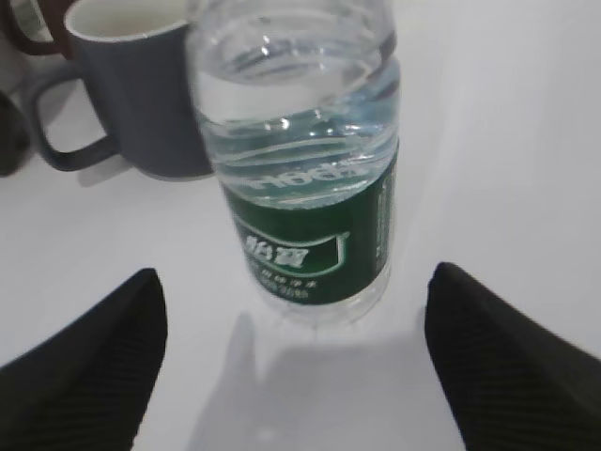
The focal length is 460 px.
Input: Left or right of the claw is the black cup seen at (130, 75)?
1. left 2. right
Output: 1. left
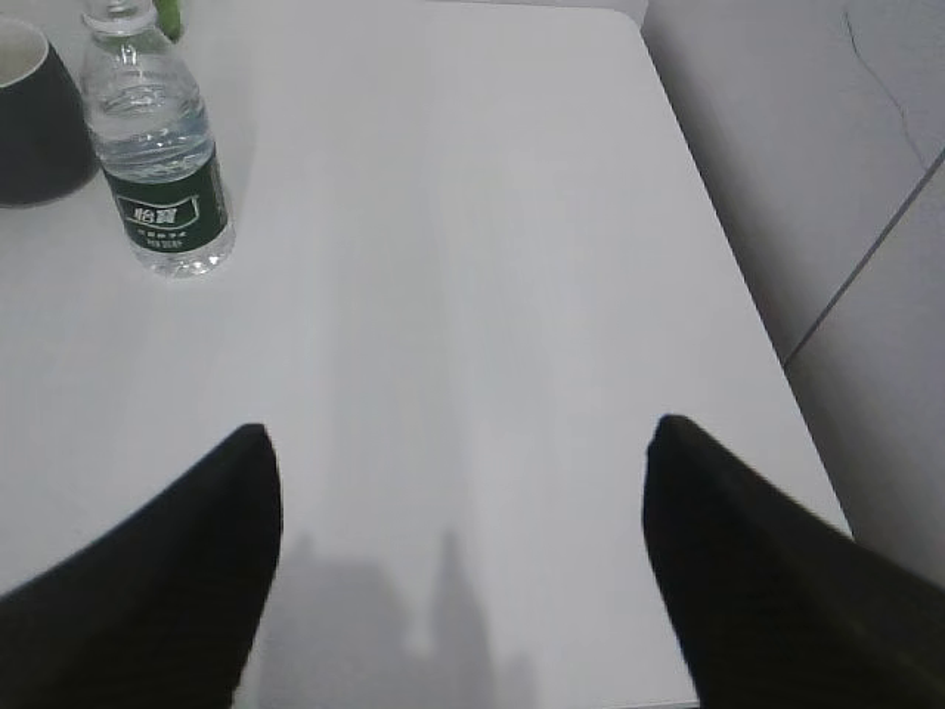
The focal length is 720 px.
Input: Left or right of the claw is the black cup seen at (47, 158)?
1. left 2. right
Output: 1. left
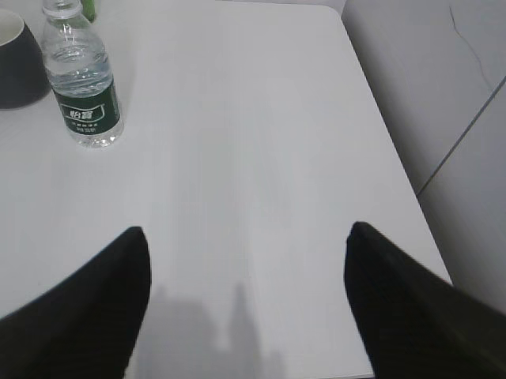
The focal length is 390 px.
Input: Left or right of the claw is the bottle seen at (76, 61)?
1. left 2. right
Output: 1. left
